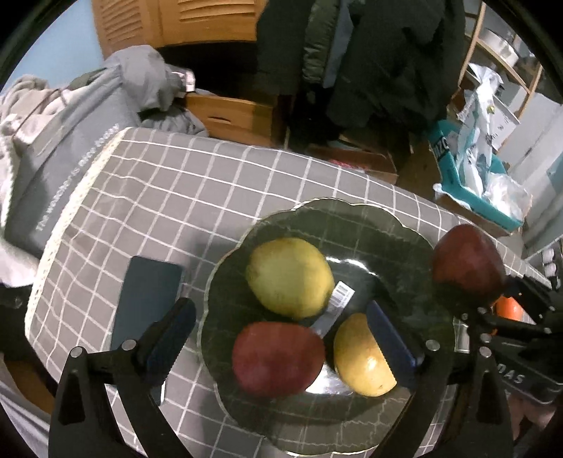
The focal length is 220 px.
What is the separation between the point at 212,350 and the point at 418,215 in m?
0.284

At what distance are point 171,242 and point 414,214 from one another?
1.007ft

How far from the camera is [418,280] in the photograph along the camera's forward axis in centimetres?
19.8

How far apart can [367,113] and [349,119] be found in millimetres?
46

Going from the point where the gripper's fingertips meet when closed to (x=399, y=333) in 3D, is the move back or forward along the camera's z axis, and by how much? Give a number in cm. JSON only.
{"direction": "back", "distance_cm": 5.7}

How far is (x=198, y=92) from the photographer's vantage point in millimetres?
601

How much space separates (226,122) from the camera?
0.651 metres

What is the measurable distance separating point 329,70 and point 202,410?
0.566m

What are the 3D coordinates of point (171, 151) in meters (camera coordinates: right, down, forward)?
(-0.153, -0.122, 0.261)

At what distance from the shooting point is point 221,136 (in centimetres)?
71.2

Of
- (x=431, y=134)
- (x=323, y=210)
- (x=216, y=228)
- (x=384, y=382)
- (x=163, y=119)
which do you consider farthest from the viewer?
(x=163, y=119)

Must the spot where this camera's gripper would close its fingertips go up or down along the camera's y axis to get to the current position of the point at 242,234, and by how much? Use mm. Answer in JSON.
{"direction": "up", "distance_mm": 39}

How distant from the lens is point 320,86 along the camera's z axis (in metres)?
0.383

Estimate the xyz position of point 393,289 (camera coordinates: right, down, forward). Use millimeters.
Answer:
(130, 59, 218)

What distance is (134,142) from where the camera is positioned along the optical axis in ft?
0.858

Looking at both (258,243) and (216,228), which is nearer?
(258,243)

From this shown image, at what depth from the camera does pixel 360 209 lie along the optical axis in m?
0.206

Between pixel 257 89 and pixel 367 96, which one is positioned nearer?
pixel 367 96

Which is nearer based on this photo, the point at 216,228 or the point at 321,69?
the point at 216,228

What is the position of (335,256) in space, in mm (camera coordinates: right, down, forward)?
(61, 20, 231)

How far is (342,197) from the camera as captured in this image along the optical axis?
9.89 inches

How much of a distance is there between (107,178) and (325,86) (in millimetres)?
442

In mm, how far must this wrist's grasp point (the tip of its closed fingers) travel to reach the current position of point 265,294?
38

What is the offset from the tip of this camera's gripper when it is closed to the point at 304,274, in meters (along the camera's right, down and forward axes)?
(0.019, -0.006, 0.036)

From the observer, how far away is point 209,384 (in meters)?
0.169

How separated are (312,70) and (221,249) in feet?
1.335

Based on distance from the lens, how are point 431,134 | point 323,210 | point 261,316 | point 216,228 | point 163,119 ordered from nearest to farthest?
1. point 261,316
2. point 323,210
3. point 216,228
4. point 431,134
5. point 163,119
